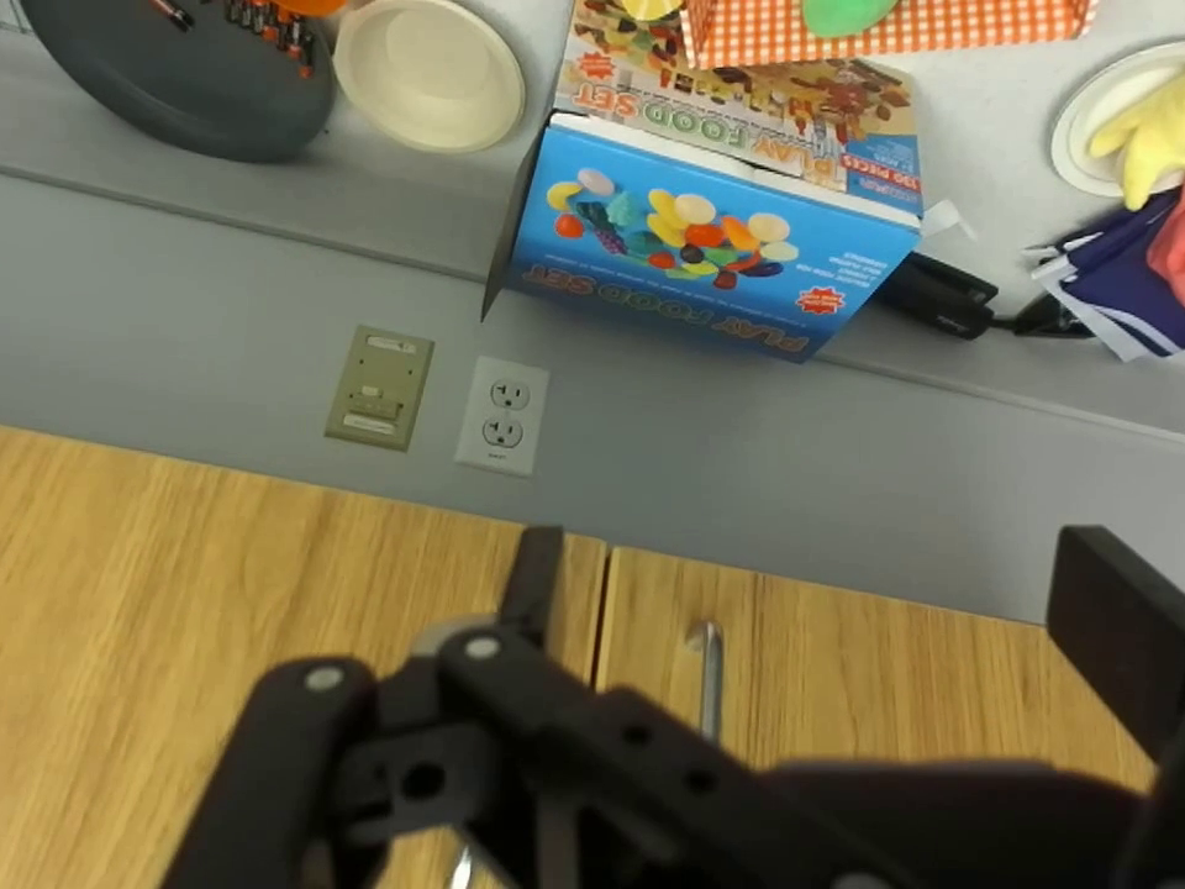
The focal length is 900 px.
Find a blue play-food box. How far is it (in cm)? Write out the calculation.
Pixel: (685, 238)
Edges: (524, 163), (918, 230)
Size in the image = √((918 − 524)² + (230 − 163)²) = 400 px
Real size ≈ 28.3 cm
Distance from the camera = focal length × real size ÷ size in the image = 900 × 28.3 ÷ 400 = 63.7 cm
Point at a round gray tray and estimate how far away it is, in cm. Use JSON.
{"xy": [203, 84], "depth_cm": 80.3}
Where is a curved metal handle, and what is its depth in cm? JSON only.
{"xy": [706, 640], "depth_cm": 37.7}
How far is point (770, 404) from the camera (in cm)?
88.3
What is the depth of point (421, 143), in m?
0.821
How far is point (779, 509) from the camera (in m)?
0.833
